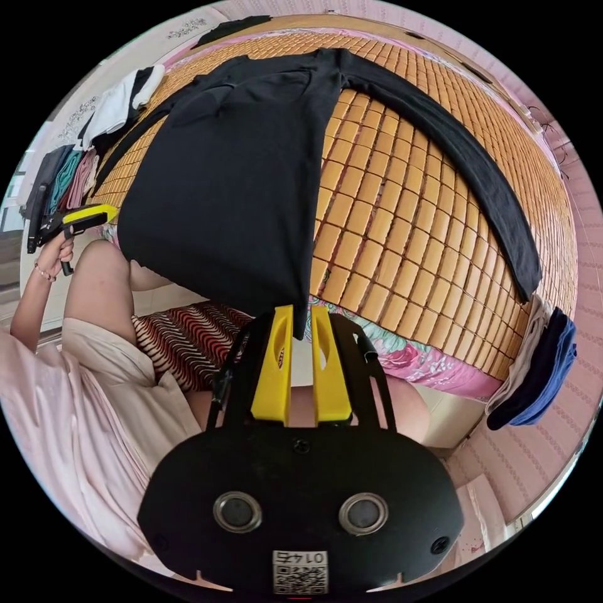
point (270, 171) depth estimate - 18.0cm
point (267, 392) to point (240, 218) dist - 19.7cm
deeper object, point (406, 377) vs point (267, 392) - point (406, 377)
